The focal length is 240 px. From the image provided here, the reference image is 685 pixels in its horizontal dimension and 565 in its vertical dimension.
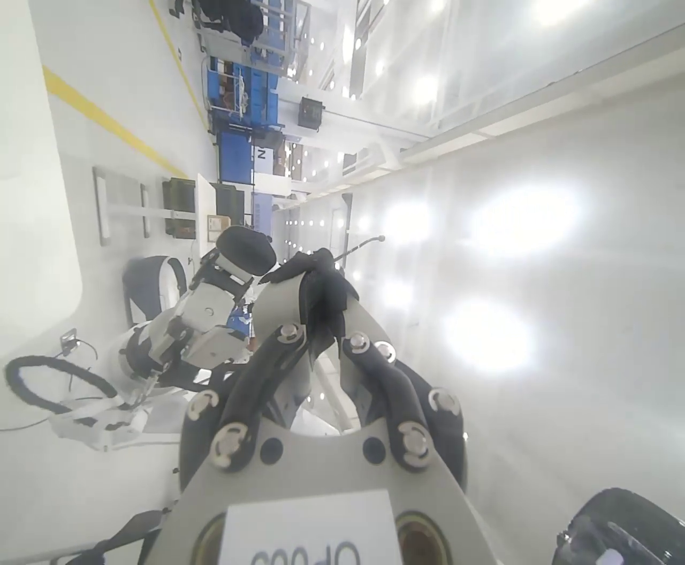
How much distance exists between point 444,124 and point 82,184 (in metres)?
6.103

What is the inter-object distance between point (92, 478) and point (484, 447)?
532.2 cm

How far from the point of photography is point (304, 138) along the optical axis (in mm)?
5920

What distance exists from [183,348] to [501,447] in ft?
18.516

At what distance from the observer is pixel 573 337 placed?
3580mm

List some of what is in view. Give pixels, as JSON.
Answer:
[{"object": "zip tie", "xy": [357, 247]}]

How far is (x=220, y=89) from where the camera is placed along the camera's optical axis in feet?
16.283

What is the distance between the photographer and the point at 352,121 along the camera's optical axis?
5.565 m

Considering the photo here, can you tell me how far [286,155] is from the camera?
270.98 inches

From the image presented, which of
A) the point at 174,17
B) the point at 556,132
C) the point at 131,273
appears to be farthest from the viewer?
the point at 556,132

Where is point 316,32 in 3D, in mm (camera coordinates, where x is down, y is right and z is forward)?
(-5462, -287, 5271)

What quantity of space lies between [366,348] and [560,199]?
5393 mm

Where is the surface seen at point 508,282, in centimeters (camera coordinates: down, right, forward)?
(2.8, 312.4, 418.0)

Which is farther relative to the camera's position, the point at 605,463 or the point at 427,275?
the point at 427,275

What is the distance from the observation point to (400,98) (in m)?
5.432

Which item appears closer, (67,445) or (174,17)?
(67,445)

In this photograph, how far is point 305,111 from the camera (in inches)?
212.12

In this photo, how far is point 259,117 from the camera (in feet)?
17.701
